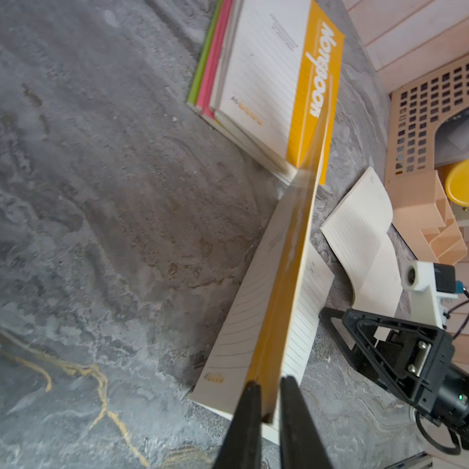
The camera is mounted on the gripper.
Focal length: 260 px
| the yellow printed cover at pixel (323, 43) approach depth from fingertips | 0.308 meters. |
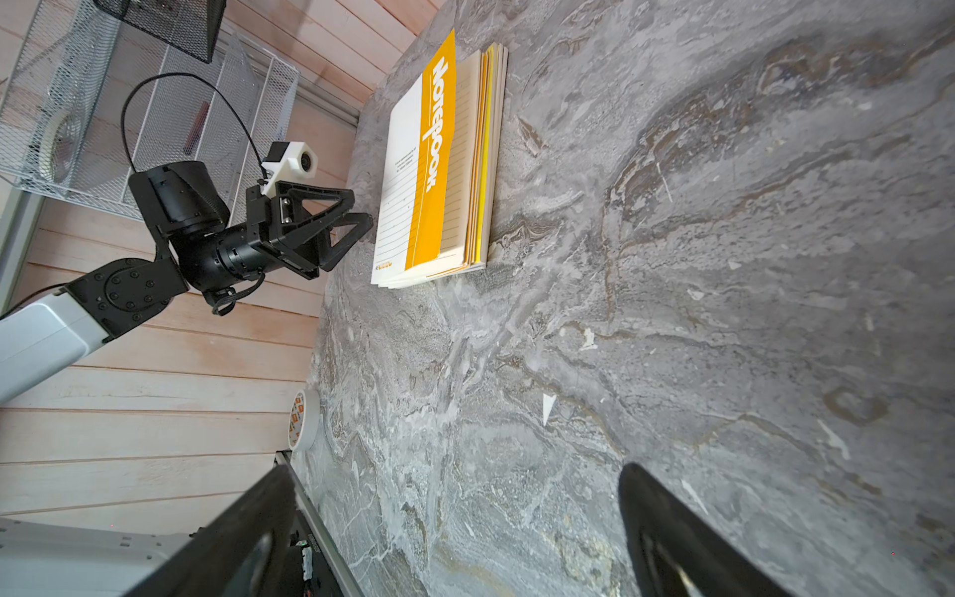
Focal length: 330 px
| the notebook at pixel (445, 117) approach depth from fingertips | 0.303 meters. |
